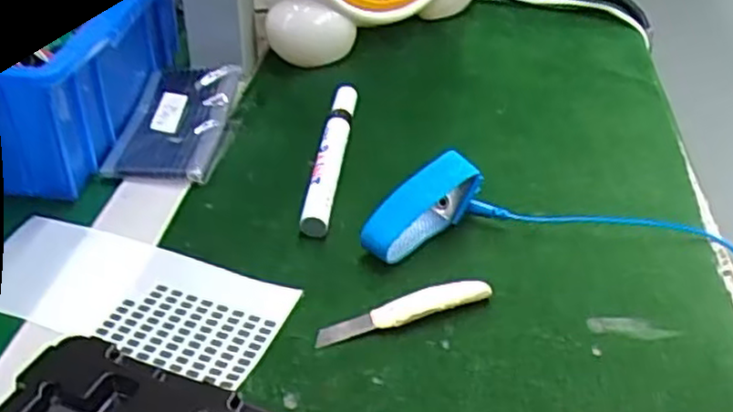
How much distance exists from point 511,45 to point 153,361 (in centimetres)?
37.7

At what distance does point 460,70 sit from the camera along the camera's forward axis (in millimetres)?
538

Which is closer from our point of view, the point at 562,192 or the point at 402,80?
the point at 562,192

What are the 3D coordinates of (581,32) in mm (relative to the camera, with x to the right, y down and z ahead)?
(173, -140, 581)

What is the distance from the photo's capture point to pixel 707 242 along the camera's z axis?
389 millimetres

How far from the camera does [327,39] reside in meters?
0.529

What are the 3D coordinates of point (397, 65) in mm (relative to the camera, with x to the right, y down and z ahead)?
(23, -102, 523)

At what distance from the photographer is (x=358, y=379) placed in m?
0.313

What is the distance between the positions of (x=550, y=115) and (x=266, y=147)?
193 mm

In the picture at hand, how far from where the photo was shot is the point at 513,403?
305 mm

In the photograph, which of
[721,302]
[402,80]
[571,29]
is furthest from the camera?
[571,29]

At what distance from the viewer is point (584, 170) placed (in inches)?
17.48

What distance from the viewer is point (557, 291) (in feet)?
1.181

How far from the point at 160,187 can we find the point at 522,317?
21.2cm

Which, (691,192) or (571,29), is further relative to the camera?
(571,29)

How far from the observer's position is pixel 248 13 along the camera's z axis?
0.492 meters

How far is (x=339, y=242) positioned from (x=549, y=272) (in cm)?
11.0

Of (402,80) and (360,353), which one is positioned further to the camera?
(402,80)

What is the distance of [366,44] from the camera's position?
544 millimetres

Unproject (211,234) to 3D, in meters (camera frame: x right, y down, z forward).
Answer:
(-0.082, 0.015, 0.382)

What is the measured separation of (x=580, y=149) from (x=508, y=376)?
0.199m

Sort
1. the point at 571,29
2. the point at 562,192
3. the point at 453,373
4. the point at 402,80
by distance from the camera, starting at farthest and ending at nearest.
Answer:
the point at 571,29, the point at 402,80, the point at 562,192, the point at 453,373
